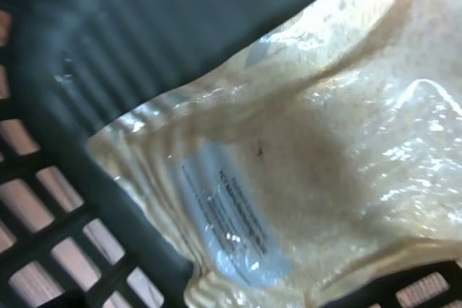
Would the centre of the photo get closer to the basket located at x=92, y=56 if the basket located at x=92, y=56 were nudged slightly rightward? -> yes
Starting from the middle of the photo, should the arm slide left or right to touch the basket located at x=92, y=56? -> left
